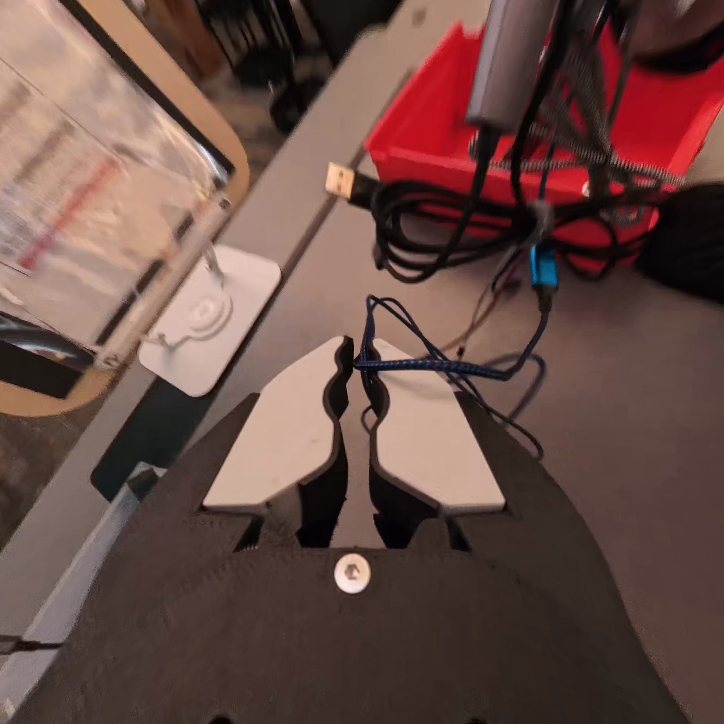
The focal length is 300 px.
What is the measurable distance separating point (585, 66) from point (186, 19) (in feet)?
10.426

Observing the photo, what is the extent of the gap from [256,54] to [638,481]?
288.4 cm

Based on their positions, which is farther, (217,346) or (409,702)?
(217,346)

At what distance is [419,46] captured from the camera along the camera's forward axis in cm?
55.1

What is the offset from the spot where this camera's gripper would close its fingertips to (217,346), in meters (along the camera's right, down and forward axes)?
(-0.205, -0.013, 0.288)

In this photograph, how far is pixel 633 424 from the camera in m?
0.271

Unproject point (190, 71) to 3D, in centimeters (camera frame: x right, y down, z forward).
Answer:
(-138.5, -235.3, 246.0)

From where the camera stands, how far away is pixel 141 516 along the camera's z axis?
0.204 ft

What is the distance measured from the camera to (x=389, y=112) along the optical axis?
13.86 inches

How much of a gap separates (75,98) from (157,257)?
0.410ft

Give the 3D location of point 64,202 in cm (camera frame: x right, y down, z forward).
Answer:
(-24.6, -13.2, 25.2)

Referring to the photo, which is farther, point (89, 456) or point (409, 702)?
point (89, 456)

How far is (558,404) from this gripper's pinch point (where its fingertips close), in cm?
24.7

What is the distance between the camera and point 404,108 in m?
0.366

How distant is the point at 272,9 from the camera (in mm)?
1754

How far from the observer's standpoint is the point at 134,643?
0.140 feet

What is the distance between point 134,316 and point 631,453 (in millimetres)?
470

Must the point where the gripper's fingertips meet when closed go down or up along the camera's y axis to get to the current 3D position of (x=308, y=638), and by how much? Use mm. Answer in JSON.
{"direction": "down", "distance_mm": 49}

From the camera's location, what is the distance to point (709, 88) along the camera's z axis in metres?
0.299

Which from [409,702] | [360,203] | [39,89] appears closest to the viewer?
[409,702]

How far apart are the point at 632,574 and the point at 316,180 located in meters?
0.610

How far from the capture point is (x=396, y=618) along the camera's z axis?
45 millimetres

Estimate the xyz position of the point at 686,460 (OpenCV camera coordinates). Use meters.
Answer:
(0.270, 0.082, 0.253)

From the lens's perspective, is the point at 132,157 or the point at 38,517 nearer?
the point at 132,157

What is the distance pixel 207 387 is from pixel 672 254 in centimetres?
54.0

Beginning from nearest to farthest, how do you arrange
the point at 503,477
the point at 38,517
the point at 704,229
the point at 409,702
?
the point at 409,702 < the point at 503,477 < the point at 704,229 < the point at 38,517

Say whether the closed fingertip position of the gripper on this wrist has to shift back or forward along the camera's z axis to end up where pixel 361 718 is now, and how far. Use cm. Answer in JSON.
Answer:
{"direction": "back", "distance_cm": 10.7}
